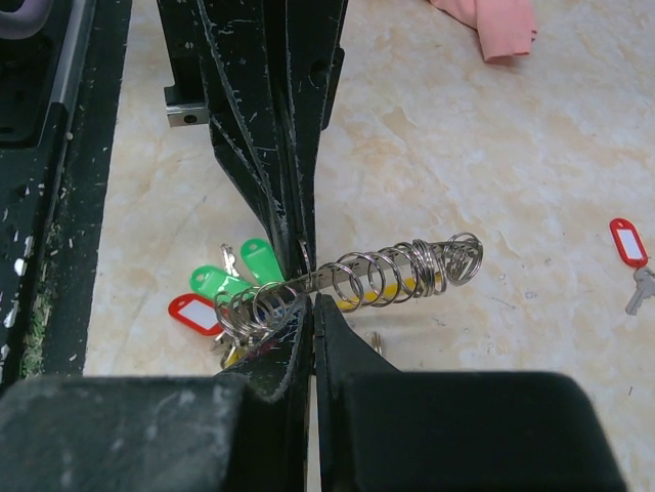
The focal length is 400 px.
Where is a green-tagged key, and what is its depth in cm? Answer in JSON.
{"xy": [210, 279], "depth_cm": 26.8}
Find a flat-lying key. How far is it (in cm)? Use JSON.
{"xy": [645, 277], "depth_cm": 32.9}
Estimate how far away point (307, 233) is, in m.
0.16
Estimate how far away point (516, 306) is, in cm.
29.9
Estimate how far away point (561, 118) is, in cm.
41.0
